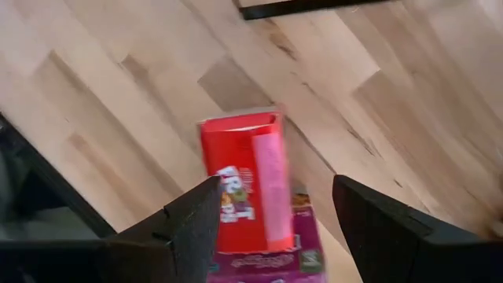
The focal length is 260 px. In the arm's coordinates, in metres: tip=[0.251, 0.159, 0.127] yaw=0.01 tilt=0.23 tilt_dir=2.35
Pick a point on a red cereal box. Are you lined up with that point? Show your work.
Red cereal box: pixel (244, 182)
Spot straight below the gripper: (282, 173)
Error right in the picture: about -0.018 m
Error up in the picture: about -0.005 m
Picture right, in the arm's axes = (cos(yaw), sin(yaw)) = (cos(0.01), sin(0.01)) = (1.000, 0.010)
Picture up, in the arm's axes = (-sin(yaw), cos(yaw)) = (-0.010, 1.000)
Move = error right * picture right + error up * picture up = -0.018 * (1.000, 0.010) + (-0.005) * (-0.010, 1.000) = (-0.018, -0.005) m
New position = tip + move = (0.251, 0.159) + (-0.018, -0.005) = (0.233, 0.154) m
Distance to move = sqrt((-0.018)^2 + (-0.005)^2) = 0.019 m
Lined up (within 0.02 m)? 0.019 < 0.02, so yes
